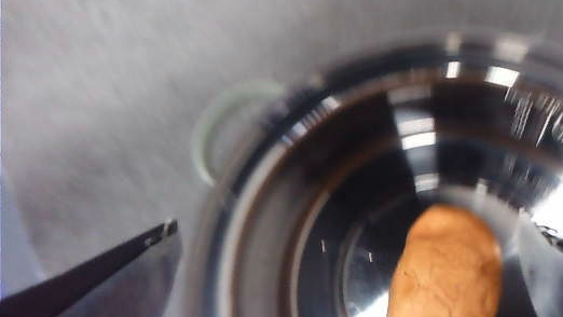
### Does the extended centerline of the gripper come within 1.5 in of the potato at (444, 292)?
No

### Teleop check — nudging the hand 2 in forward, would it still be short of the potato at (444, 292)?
Yes

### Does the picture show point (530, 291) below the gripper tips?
Yes

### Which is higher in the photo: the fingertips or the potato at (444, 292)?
The fingertips

